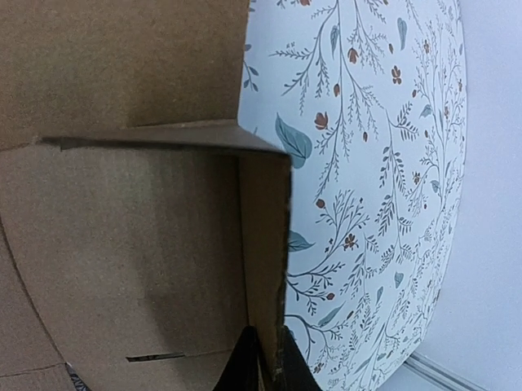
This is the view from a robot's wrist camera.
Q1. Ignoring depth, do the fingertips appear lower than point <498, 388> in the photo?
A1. no

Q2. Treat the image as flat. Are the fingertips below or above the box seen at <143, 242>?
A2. below

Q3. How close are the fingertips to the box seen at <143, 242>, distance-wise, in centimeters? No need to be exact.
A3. about 6 cm

